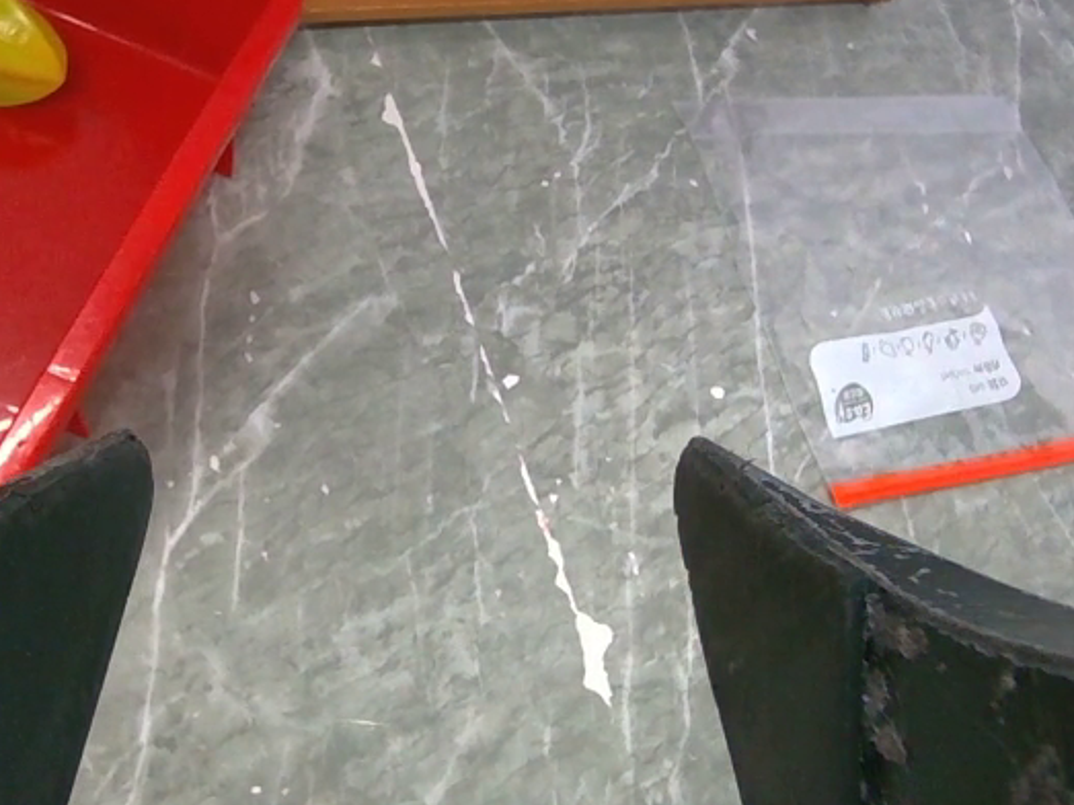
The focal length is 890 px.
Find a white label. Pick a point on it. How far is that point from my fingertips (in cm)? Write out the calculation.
Where the fingertips would meet: at (406, 449), depth ≈ 14.9 cm
White label: at (927, 370), depth ≈ 49.8 cm
Forward = object depth − fingertip depth = 49.8 − 14.9 = 34.9 cm
Right of the fingertips ≈ 27.9 cm
Down from the fingertips ≈ -0.3 cm
Straight-line distance = √(forward² + right² + down²) = √(34.9² + 27.9² + (-0.3)²) = 44.7 cm
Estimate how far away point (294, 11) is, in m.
0.394
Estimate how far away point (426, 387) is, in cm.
42.2
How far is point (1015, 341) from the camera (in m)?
0.523
